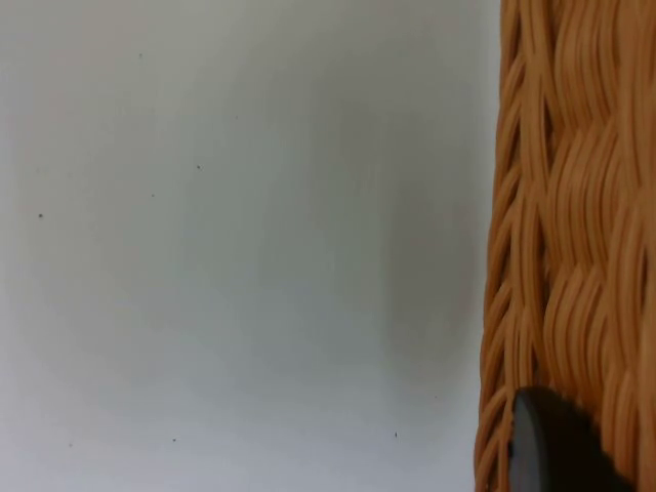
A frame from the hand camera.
(1) Tell me how far into the scene the spot at pixel [133, 265] sits, measured from the camera. Measure in mm. Return JSON.
Solution: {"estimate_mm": 240}
(2) What depth does the camera see the spot at pixel [278, 409] at (mm)? Return JSON.
Solution: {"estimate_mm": 275}
(3) Which of these is closer to the viewer: the spot at pixel [30, 57] or the spot at pixel [535, 459]? Return JSON.
Solution: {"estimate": "spot at pixel [535, 459]"}
(4) Distance of the spot at pixel [278, 409] relative to the spot at pixel [485, 90] (mm)? Return JSON.
Solution: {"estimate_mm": 189}
(5) Measure the straight-line distance from the spot at pixel [166, 347] to the spot at pixel [133, 265]. Measure in mm. Return JSON.
Solution: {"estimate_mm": 35}
(6) is the spot at pixel [485, 90] closer than 400 mm to the camera
Return JSON.
Solution: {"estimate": true}
(7) Can you measure the spot at pixel [115, 306] to the spot at pixel [30, 57] (mm)? Return JSON.
Solution: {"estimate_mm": 92}
(8) Range to the spot at pixel [166, 347] (mm)? Return JSON.
Solution: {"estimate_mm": 248}
